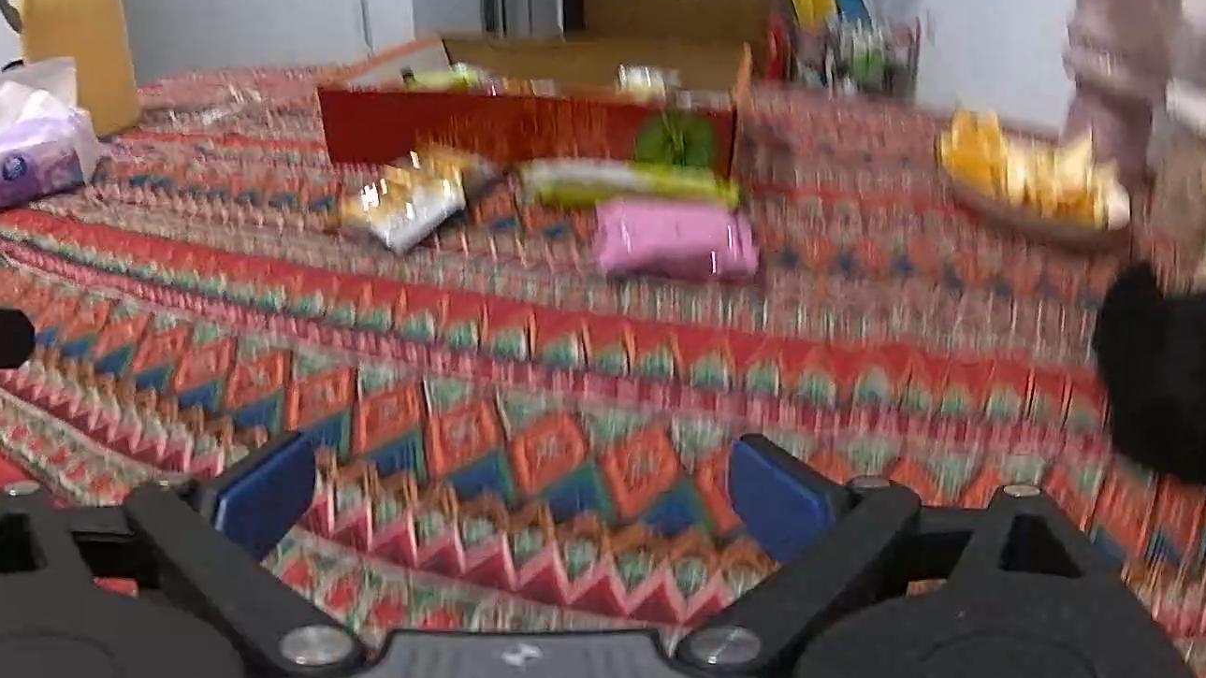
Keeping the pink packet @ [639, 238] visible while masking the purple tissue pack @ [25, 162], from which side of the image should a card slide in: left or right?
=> left
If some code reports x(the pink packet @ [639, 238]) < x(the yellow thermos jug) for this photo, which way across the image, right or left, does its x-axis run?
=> left
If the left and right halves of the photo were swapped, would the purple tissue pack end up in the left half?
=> no
